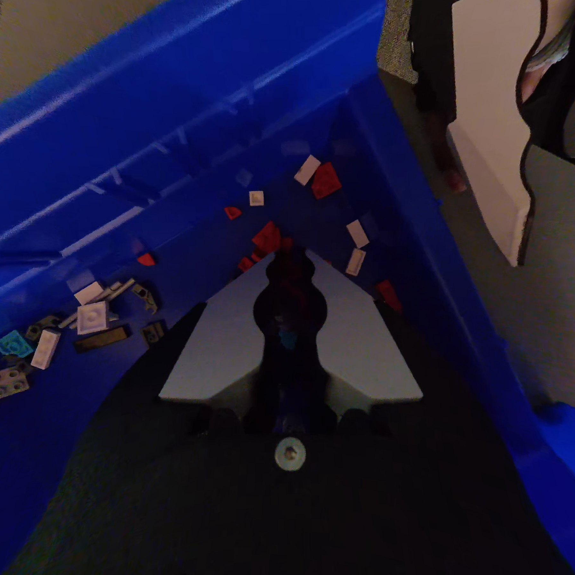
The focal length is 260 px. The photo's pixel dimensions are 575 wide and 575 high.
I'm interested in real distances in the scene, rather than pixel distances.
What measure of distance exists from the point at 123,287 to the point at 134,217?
6.2 cm

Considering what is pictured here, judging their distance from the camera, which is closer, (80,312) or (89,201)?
(89,201)

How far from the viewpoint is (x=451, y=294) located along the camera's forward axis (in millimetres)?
116

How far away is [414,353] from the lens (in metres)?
0.076

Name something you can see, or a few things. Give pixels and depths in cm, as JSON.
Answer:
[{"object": "silver hex screw", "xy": [290, 453], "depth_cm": 5.4}, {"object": "blue bin", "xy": [182, 107], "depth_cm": 6.7}]

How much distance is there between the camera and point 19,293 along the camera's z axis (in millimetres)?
114

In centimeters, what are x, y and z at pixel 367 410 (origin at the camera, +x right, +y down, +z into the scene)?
(2.0, 3.0, 6.4)

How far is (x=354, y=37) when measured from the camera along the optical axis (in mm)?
76

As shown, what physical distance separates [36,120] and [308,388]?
165 millimetres

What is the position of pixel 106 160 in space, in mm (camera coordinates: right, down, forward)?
(-50, -35, 71)

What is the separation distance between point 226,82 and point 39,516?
0.253m

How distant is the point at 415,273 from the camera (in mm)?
128

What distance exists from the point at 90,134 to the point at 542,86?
208mm

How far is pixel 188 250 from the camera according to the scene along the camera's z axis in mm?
153

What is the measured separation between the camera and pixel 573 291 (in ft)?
0.562

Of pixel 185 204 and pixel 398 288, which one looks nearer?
pixel 185 204

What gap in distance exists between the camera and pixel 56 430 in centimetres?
16.7

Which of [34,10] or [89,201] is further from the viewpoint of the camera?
[34,10]
